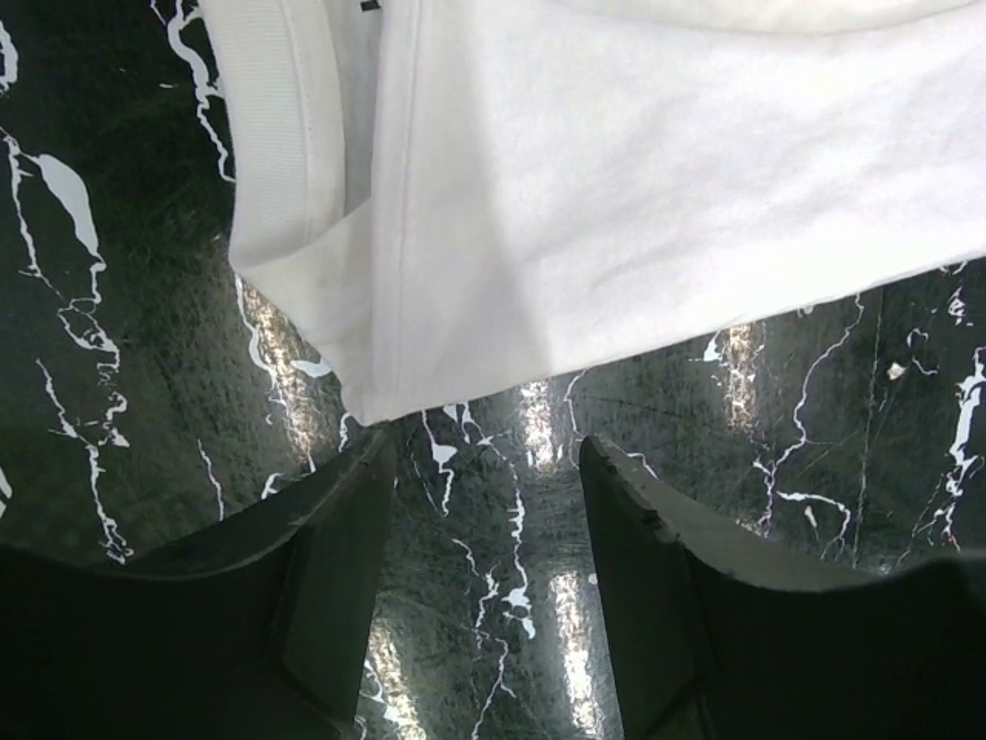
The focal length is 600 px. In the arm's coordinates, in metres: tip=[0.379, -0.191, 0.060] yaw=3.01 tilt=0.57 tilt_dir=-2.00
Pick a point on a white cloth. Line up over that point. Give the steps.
White cloth: at (610, 184)
Where the gripper would land: (469, 408)
Error right in the image: about 0.041 m
Error up in the image: about 0.064 m
Image right, in the arm's axes = (cos(yaw), sin(yaw)) = (cos(3.01), sin(3.01)) = (-0.991, 0.131)
Image up, in the arm's axes = (-sin(yaw), cos(yaw)) = (-0.131, -0.991)
Move = error right * image right + error up * image up = 0.041 * (-0.991, 0.131) + 0.064 * (-0.131, -0.991) = (-0.049, -0.058) m
Goal = tip + move = (0.379, -0.191) + (-0.049, -0.058) = (0.330, -0.249) m
Distance to move = sqrt((-0.049)^2 + (-0.058)^2) = 0.076 m
Lined up before moving (within 0.02 m)? 0.076 >= 0.02, so no
